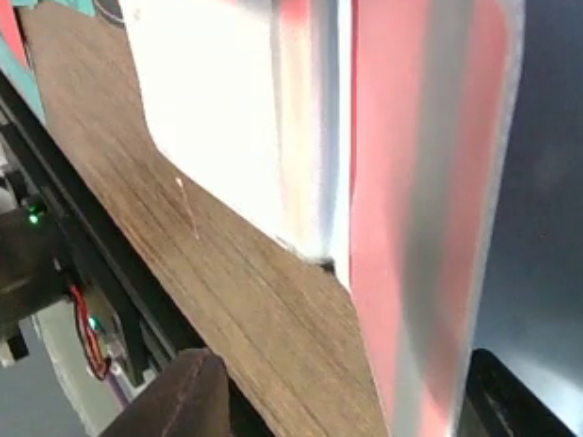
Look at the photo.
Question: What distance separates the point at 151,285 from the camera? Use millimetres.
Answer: Roughly 365 mm from the viewpoint.

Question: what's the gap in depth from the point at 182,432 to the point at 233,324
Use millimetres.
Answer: Approximately 180 mm.

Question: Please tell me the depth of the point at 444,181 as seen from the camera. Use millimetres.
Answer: Looks like 82 mm.

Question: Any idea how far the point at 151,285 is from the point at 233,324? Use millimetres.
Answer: approx 119 mm

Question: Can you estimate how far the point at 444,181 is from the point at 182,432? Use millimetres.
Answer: Approximately 38 mm.

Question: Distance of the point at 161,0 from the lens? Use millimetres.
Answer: Approximately 145 mm.

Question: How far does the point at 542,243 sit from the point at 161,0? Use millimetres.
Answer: It comes to 92 mm.

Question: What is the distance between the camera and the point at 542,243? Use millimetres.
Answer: Depth: 90 mm.

